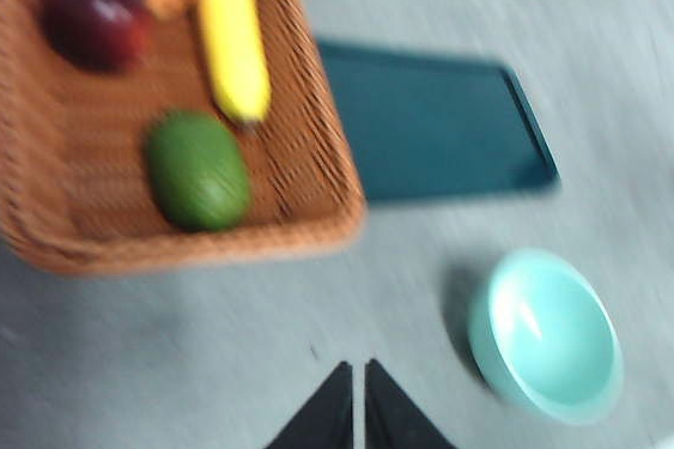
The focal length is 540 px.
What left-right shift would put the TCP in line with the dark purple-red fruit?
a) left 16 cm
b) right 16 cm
a)
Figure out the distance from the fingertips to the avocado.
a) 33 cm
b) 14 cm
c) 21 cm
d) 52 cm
c)
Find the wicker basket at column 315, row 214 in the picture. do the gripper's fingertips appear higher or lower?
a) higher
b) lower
b)
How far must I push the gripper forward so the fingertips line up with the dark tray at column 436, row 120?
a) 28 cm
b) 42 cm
b)
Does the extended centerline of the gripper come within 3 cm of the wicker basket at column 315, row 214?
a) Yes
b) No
b)
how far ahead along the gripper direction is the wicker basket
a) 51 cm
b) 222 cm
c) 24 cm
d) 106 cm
c)
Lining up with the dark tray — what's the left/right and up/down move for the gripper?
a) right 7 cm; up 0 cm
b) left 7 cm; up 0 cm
a)
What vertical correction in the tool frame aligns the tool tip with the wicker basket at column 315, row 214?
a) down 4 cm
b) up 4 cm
a)
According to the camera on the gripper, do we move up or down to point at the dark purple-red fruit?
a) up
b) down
a)
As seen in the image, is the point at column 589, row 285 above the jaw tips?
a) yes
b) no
a)
